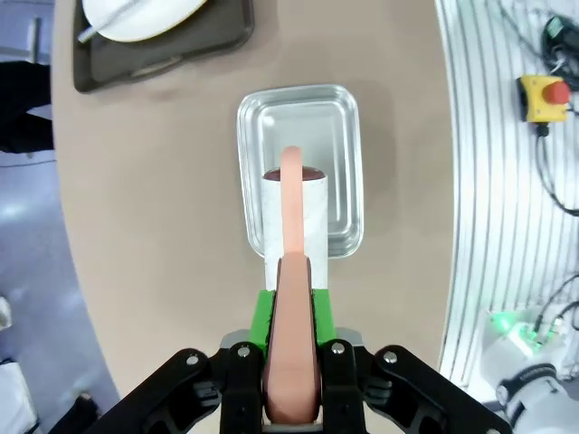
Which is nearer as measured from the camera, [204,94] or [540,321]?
[204,94]

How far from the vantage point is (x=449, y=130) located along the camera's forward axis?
13.89 inches

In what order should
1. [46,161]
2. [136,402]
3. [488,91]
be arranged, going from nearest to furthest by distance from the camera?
1. [136,402]
2. [488,91]
3. [46,161]

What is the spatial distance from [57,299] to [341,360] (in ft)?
6.847

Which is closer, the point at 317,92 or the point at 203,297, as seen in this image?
the point at 317,92

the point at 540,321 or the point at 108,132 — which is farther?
the point at 540,321

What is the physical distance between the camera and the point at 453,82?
1.526 ft

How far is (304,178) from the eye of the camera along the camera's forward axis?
0.624 ft

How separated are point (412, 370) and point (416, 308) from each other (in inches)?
13.84

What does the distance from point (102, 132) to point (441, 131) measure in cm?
46.6

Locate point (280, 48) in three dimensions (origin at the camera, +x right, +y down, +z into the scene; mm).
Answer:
(-10, -211, 361)

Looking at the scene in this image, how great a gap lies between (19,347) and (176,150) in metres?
2.627

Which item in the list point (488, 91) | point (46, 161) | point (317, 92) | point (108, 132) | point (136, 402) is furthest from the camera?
point (46, 161)

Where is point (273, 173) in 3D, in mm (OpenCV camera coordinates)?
(-9, -30, 201)

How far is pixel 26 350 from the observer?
178.5cm

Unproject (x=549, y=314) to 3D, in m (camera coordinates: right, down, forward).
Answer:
(0.510, 0.181, 0.480)

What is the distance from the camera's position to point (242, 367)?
96 millimetres

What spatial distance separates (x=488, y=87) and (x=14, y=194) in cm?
225.8

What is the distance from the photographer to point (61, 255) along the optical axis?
1498mm

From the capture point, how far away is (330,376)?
9.1 cm

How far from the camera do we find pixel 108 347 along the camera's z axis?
1.705ft

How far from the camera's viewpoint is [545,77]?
1.246 feet

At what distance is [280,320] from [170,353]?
0.458 metres
